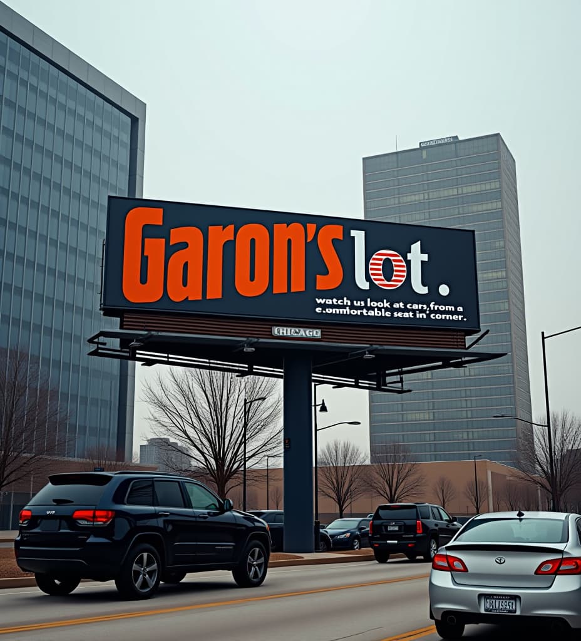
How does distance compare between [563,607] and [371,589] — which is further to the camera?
[371,589]

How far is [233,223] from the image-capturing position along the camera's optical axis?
27.8m

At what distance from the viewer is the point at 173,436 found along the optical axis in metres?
37.8

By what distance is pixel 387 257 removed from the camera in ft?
96.1

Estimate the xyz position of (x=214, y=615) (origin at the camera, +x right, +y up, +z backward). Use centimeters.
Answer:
(-100, -387, -1100)

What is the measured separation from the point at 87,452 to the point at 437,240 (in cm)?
5539

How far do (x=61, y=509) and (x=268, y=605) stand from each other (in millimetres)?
3362

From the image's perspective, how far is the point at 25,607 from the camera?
11.7m

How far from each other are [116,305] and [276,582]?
12.2 m

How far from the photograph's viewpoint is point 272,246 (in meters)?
28.0

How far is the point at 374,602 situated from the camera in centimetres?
1302

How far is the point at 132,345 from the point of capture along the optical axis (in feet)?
86.9

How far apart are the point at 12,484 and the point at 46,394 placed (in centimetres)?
1640

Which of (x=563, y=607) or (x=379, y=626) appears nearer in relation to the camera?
(x=563, y=607)

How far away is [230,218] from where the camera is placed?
1099 inches

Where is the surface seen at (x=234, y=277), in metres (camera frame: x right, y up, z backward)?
(-1.83, 1.40, -27.39)

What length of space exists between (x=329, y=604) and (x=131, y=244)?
55.0 ft

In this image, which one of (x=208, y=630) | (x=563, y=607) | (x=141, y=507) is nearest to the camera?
(x=563, y=607)

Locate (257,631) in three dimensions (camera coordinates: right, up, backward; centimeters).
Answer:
(-38, -359, -966)

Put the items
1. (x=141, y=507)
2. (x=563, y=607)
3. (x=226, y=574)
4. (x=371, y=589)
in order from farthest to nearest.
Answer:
1. (x=226, y=574)
2. (x=371, y=589)
3. (x=141, y=507)
4. (x=563, y=607)

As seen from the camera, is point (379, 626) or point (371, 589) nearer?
point (379, 626)

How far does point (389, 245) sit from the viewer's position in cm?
2947

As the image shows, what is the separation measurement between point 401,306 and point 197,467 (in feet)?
71.0
